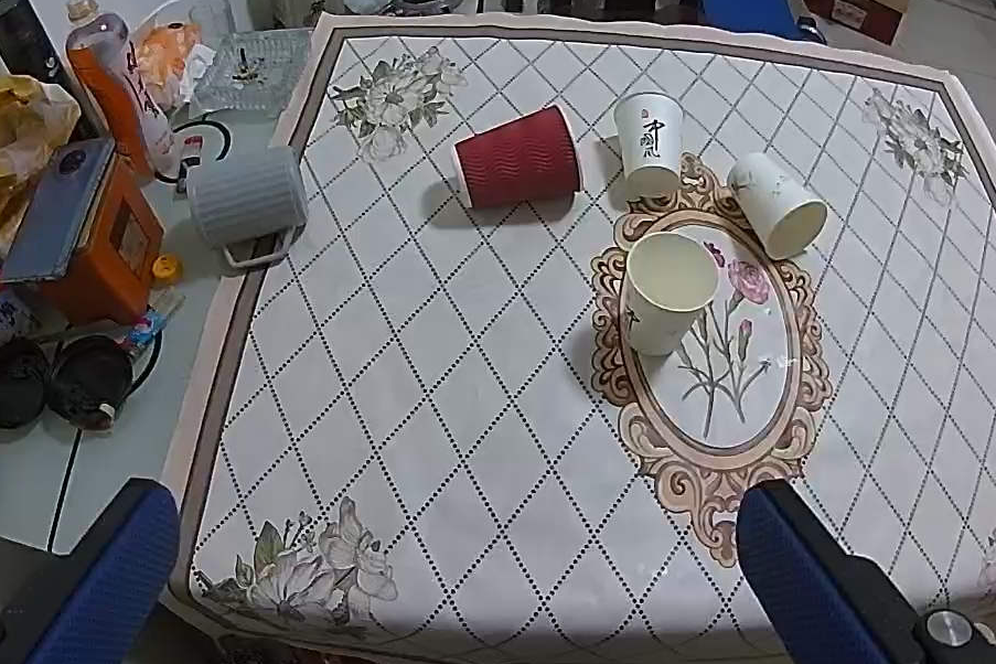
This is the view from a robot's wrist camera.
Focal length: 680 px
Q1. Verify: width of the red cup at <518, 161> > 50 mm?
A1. Yes.

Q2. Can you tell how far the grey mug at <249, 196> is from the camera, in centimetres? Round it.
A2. 59

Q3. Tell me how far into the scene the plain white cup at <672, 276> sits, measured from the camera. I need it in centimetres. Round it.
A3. 50

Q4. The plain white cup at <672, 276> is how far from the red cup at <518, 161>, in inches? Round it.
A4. 7

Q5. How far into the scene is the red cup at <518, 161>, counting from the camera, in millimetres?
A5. 595

